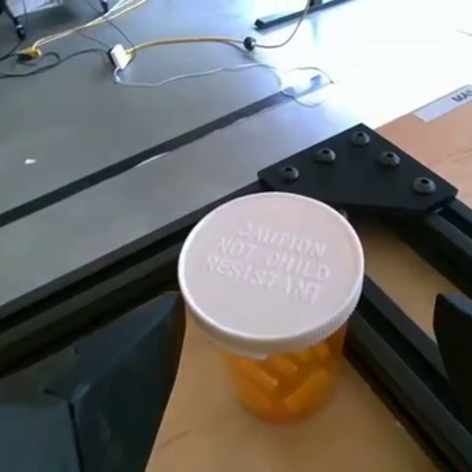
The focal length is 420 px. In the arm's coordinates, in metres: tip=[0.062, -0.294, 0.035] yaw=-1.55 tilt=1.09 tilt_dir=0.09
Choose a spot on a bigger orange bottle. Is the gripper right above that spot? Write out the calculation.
Bigger orange bottle: at (272, 308)
Where the gripper would land: (315, 305)
Offset right in the picture ~ -0.009 m
Offset up in the picture ~ -0.011 m
Picture right, in the arm's axes = (cos(yaw), sin(yaw)) = (cos(-1.55), sin(-1.55)) = (0.021, -1.000)
Picture up, in the arm's axes = (-sin(yaw), cos(yaw)) = (1.000, 0.021)
Move = offset right * picture right + offset up * picture up = -0.009 * (0.021, -1.000) + (-0.011) * (1.000, 0.021) = (-0.011, 0.009) m
Target = tip + move = (0.062, -0.294) + (-0.011, 0.009) = (0.051, -0.285) m
Distance to move = sqrt((-0.011)**2 + 0.009**2) = 0.014 m
Lined up (within 0.02 m)? 0.014 < 0.02, so yes
